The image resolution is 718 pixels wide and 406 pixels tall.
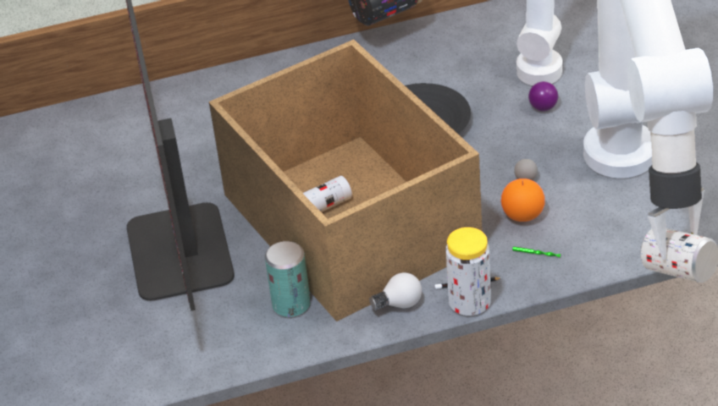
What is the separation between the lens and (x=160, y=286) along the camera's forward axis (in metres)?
2.98

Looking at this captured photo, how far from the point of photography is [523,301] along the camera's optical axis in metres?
2.90

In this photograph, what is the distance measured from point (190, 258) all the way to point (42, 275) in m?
0.26

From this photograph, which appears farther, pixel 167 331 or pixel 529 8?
pixel 529 8

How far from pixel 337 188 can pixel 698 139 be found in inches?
26.72

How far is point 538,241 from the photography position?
3.00 metres

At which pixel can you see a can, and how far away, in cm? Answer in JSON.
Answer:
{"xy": [681, 255], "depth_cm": 278.5}

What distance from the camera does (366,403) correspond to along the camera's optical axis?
12.962 feet

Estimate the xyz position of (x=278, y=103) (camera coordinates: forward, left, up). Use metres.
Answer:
(3.089, 0.144, 0.179)

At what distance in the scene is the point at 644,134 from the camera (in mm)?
3145

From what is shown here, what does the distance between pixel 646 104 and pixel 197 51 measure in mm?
1078

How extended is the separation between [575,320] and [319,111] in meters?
1.20

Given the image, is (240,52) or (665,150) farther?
(240,52)

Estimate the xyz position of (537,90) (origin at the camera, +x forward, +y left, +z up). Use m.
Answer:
(3.236, -0.336, 0.212)

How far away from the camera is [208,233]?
3070mm

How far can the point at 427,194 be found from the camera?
9.316 ft

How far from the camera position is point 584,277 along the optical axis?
115.38 inches

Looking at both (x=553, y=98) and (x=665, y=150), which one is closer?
(x=665, y=150)
